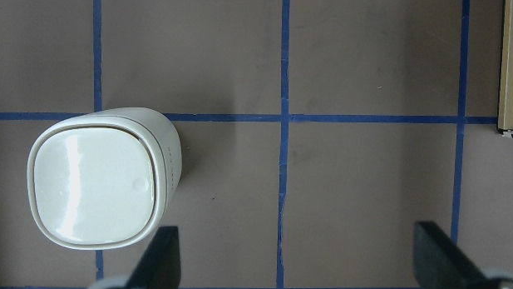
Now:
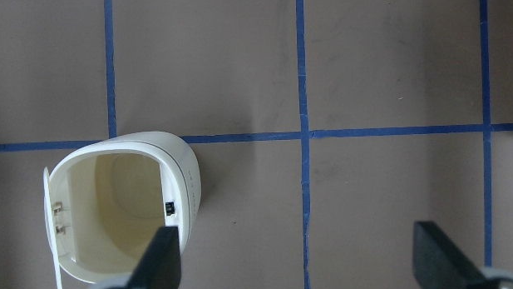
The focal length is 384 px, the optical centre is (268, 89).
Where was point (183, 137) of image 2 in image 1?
[166, 115]
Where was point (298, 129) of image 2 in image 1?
[279, 112]
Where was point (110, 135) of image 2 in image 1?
[95, 108]
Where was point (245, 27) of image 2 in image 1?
[232, 9]
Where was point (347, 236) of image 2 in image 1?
[320, 216]
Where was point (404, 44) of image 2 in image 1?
[386, 34]
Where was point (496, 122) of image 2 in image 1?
[470, 115]
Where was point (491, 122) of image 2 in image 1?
[466, 114]
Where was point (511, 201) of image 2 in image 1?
[480, 191]
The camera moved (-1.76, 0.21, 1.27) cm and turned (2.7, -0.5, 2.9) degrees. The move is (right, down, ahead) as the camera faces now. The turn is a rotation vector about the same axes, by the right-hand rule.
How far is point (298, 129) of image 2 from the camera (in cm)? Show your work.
Match in image 1: (279, 112)
Lens distortion: small
Without the rotation = (279, 112) rotated by (-2.7, 0.5, -2.9) degrees = (284, 130)
Parallax in x = 284 - 298 = -14 px
Pixels from centre = 284 - 268 = 16 px
Depth = (focal length * move right - pixels from centre * move ahead) / parallax = (384 * (-1.76) - 16 * 1.27) / (-14) = (-675.84 - 20.32) / (-14) = -696.16 / (-14) = 49.7 cm
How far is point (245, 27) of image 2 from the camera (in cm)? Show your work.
Match in image 1: (232, 9)
Lens distortion: small
Without the rotation = (232, 9) rotated by (-2.7, 0.5, -2.9) degrees = (232, 30)
Parallax in x = 232 - 245 = -13 px
Pixels from centre = 232 - 268 = -36 px
Depth = (focal length * move right - pixels from centre * move ahead) / parallax = (384 * (-1.76) - (-36) * 1.27) / (-13) = (-675.84 - (-45.72)) / (-13) = -630.12 / (-13) = 48.5 cm
